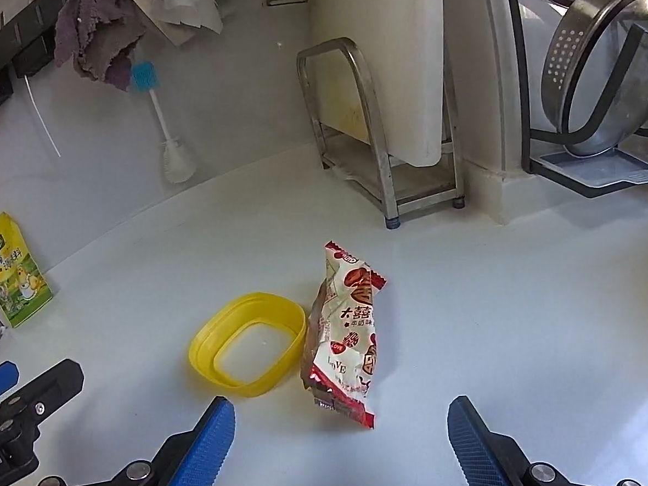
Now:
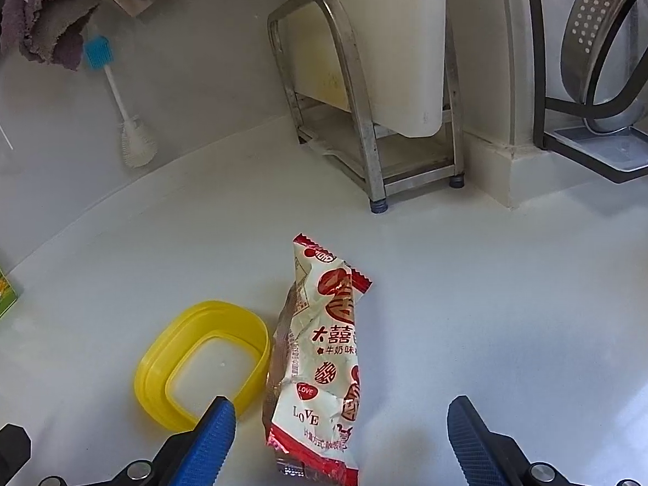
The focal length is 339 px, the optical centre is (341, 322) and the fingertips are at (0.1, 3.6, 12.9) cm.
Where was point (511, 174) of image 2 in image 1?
[502, 195]
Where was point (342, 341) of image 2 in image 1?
[363, 317]
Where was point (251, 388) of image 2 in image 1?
[288, 359]
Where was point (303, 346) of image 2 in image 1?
[333, 322]
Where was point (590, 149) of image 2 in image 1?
[568, 171]
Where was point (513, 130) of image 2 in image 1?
[504, 157]
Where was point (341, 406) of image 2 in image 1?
[362, 360]
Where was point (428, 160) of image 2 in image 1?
[434, 184]
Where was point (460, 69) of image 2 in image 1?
[459, 106]
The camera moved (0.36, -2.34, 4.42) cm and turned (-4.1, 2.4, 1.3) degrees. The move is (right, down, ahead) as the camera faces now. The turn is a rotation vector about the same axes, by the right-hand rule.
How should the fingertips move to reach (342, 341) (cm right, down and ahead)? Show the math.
In image 1: (363, 317)
Lens distortion: small
Without the rotation = (363, 317) rotated by (4.1, -2.4, -1.3) degrees = (348, 292)
Parallax in y = 292 - 341 = -49 px
Pixels from centre = 292 - 322 = -30 px
Depth = (focal length · move down - pixels from centre · move ahead) / parallax = (339 · (-2.34) - (-30) · 4.42) / (-49) = (-793.26 - (-132.6)) / (-49) = -660.66 / (-49) = 13.5 cm
Right of the camera = (x - centre x) · depth / focal length = (342 - 341) · 13.5 / 339 = 0.0 cm
Down from the camera = (y - centre y) · depth / focal length = (341 - 322) · 13.5 / 339 = 0.8 cm
From the fingertips = (right, down, depth) - fingertips = (0.0, 0.8, 13.5) - (0.1, 3.6, 12.9) = (-0.1, -2.8, 0.6) cm
Would the fingertips close on that exact spot? no
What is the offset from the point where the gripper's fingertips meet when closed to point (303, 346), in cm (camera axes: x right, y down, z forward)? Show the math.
In image 1: (333, 322)
Lens distortion: small
Without the rotation = (333, 322) rotated by (4.1, -2.4, -1.3) degrees = (318, 298)
Parallax in y = 298 - 346 = -48 px
Pixels from centre = 298 - 322 = -24 px
Depth = (focal length · move down - pixels from centre · move ahead) / parallax = (339 · (-2.34) - (-24) · 4.42) / (-48) = (-793.26 - (-106.08)) / (-48) = -687.18 / (-48) = 14.3 cm
Right of the camera = (x - centre x) · depth / focal length = (303 - 341) · 14.3 / 339 = -1.6 cm
Down from the camera = (y - centre y) · depth / focal length = (346 - 322) · 14.3 / 339 = 1.0 cm
From the fingertips = (right, down, depth) - fingertips = (-1.6, 1.0, 14.3) - (0.1, 3.6, 12.9) = (-1.7, -2.6, 1.4) cm
Would the fingertips close on that exact spot? no
